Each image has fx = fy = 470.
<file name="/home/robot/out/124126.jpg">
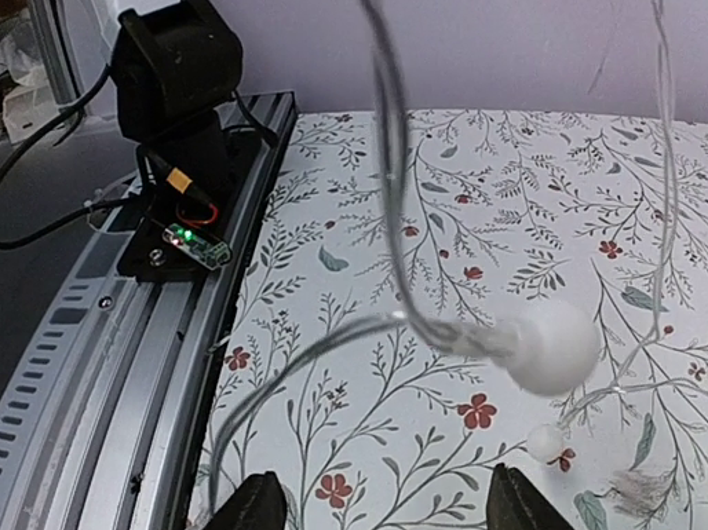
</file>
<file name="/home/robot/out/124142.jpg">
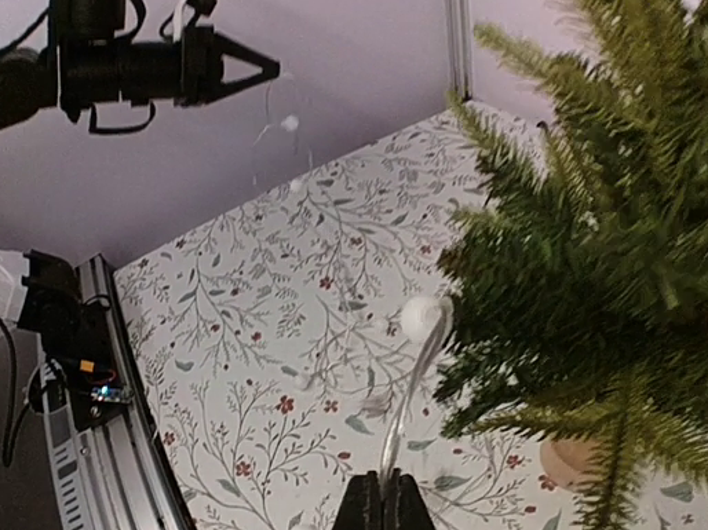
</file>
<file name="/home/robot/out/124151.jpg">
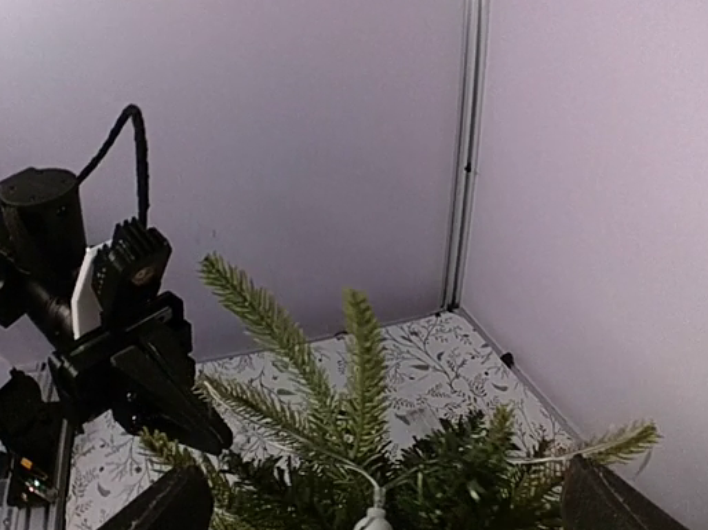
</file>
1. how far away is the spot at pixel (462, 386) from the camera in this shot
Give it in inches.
around 28.1 in
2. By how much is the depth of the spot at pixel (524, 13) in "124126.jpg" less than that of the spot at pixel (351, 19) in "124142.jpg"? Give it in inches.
9.5 in
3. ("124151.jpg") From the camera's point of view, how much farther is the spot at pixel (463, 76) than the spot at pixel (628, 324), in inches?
around 8.7 in
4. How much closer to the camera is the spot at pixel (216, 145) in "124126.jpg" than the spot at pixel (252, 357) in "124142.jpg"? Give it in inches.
6.5 in
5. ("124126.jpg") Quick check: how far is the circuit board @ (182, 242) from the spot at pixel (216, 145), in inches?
around 3.2 in
